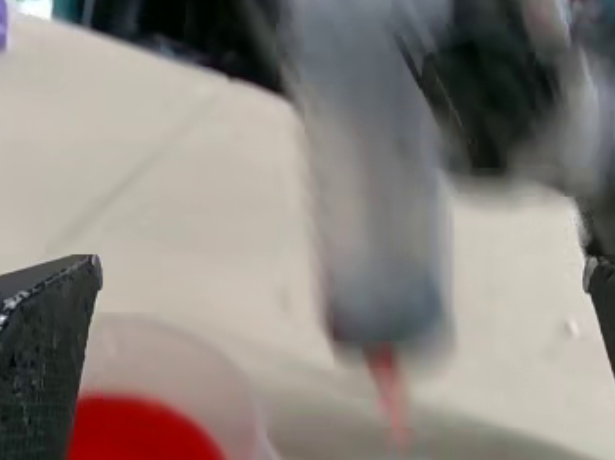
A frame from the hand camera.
**Question:** depth from camera for the point at (x=327, y=98)
**Answer:** Roughly 0.166 metres

**Question:** Give the depth of the point at (x=101, y=210) relative to the camera.
**Answer:** Roughly 0.487 metres

**Question:** In this photo, does the point at (x=430, y=266) lie less than 0.3 metres from the point the shot was taken from? Answer yes or no.
**Answer:** Yes

**Question:** Give me the depth of the point at (x=417, y=49).
**Answer:** Roughly 0.166 metres

**Question:** depth check: the point at (x=24, y=403) beyond the point at (x=397, y=156)? Answer yes or no.
**Answer:** No

